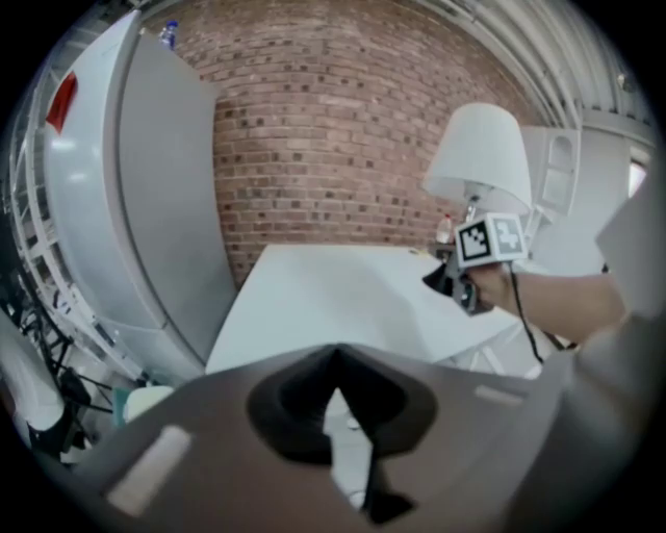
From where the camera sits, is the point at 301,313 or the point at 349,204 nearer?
the point at 301,313

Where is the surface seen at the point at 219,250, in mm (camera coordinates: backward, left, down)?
(-696, 588, -84)

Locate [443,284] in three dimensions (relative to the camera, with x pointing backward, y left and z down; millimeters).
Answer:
(-288, -229, 37)

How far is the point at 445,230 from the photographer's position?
2.238 ft

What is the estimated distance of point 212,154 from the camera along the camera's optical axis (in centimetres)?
55.9

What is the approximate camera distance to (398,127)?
0.627 metres

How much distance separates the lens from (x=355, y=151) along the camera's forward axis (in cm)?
67.5

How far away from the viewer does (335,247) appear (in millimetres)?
726

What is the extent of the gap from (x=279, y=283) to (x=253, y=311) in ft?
0.408

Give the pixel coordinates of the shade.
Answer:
[481,156]

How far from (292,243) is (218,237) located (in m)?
0.399

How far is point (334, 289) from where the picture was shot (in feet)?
1.477

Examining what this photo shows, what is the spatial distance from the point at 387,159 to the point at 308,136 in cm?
41.8

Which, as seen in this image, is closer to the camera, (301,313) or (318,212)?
(301,313)

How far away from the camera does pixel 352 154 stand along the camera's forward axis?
2.234 ft

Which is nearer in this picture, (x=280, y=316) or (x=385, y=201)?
(x=280, y=316)

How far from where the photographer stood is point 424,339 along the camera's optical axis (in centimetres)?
31.4

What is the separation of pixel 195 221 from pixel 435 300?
36.04 inches
